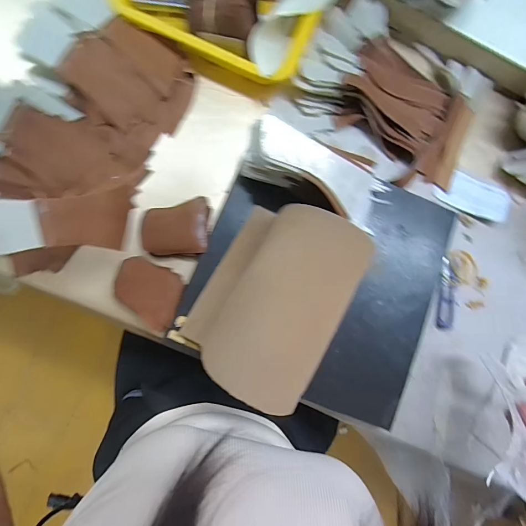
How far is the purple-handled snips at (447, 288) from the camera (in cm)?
44.9
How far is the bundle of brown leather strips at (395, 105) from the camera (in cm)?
44.5
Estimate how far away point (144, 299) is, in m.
0.40
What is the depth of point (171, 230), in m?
0.40
